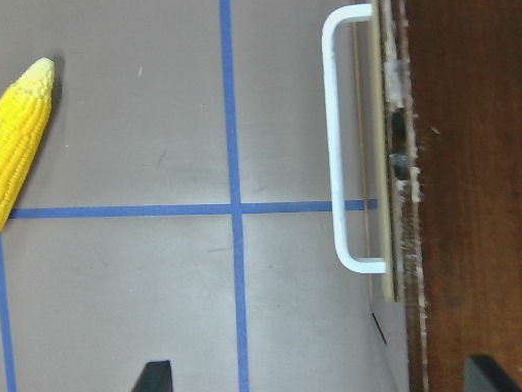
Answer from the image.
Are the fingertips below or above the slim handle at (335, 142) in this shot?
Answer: The fingertips appear below the slim handle at (335, 142) in the shot.
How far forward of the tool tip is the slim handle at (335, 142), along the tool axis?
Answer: That'd be 6.0 inches.
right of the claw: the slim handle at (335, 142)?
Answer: yes
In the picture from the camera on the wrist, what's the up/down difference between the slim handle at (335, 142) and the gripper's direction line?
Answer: Nudge it 3.0 inches up.
